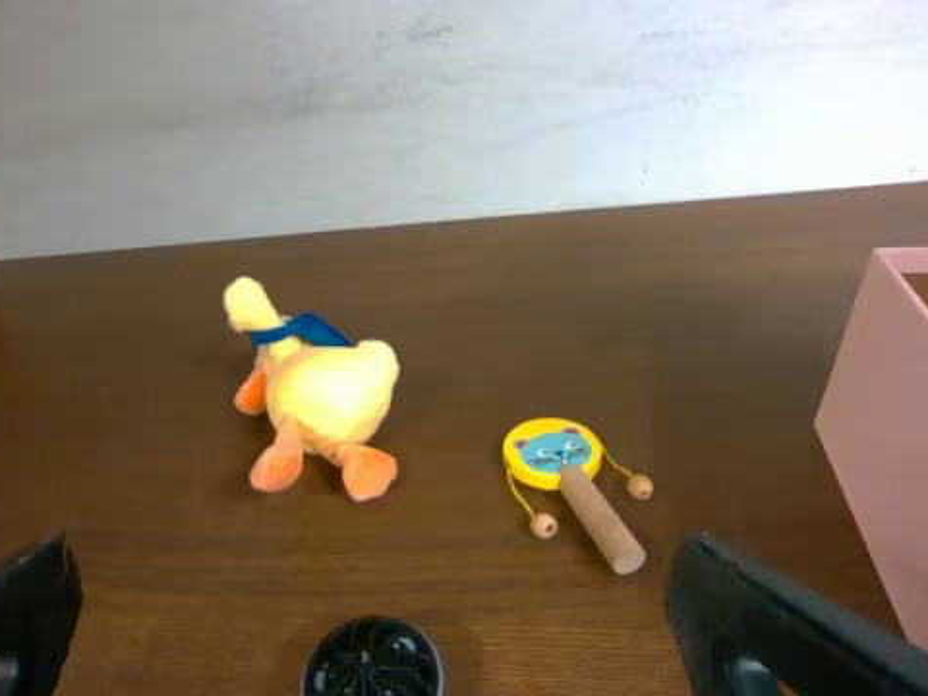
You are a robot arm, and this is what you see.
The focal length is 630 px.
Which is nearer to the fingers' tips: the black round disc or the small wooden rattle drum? black round disc
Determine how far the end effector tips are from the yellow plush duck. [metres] 0.242
